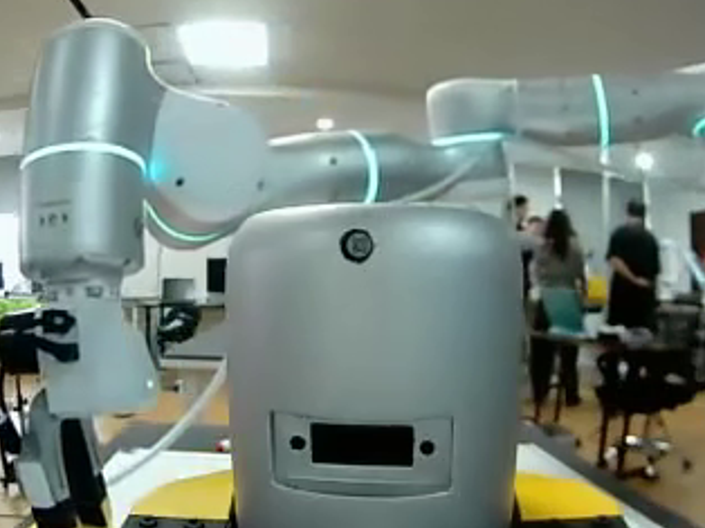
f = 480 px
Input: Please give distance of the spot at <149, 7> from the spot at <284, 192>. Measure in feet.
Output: 9.0 ft
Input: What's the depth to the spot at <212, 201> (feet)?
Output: 1.3 ft
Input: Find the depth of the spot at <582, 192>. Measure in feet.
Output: 14.9 ft
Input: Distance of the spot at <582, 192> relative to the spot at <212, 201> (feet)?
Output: 16.0 ft
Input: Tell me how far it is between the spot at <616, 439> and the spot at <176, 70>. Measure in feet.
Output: 13.2 ft
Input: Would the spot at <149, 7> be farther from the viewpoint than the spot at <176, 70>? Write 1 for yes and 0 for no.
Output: 0
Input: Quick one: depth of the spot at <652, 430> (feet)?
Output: 7.6 ft
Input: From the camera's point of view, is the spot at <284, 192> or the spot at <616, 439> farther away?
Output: the spot at <616, 439>
